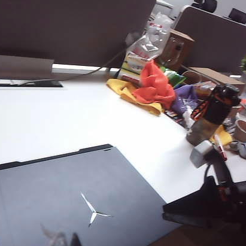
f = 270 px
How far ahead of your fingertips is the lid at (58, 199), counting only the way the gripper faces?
12.5 in
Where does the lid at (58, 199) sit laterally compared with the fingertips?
left 2.3 in
